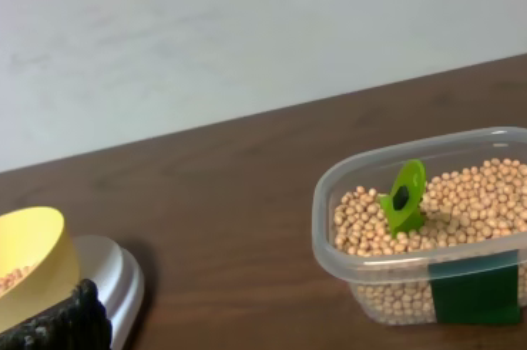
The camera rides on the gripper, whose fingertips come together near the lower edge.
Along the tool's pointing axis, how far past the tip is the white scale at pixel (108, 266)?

Roughly 22 centimeters

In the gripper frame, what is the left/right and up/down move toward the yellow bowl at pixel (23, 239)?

24 centimeters left and 13 centimeters down

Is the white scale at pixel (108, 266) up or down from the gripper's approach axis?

Down

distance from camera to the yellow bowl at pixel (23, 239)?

Roughly 36 centimeters

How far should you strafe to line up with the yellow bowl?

24 centimeters left

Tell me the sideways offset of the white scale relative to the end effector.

17 centimeters left

